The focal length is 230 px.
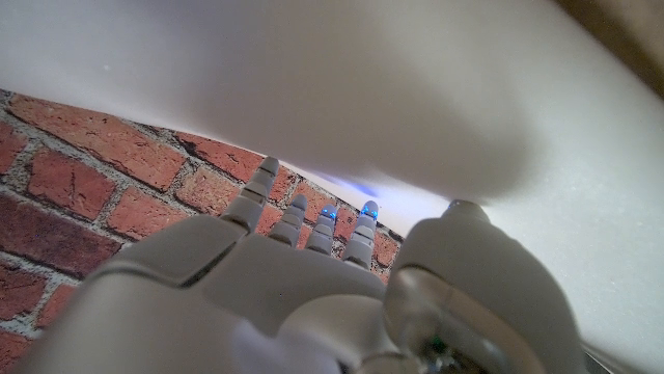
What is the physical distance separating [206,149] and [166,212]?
0.343 feet

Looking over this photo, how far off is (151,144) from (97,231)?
0.419 feet

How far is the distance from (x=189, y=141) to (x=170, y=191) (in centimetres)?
7.4

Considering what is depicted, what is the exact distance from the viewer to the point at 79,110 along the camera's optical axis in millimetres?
298

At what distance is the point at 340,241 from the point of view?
1.540 feet

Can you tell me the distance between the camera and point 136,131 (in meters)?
0.32

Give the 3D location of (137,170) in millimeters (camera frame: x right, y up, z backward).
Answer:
(-282, 32, -326)

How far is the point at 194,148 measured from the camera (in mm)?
353

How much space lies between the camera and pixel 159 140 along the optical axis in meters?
0.34

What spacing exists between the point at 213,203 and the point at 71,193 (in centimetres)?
16.4

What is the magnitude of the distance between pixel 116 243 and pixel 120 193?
6.4 centimetres

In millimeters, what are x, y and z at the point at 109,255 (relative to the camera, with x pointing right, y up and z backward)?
(-314, -76, -318)

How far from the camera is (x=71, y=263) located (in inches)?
11.95

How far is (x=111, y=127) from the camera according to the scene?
0.31 m

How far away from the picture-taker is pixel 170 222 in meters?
0.34

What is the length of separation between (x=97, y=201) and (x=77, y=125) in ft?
0.30

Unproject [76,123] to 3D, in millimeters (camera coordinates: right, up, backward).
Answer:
(-337, 86, -298)

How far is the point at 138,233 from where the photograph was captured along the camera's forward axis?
0.33m
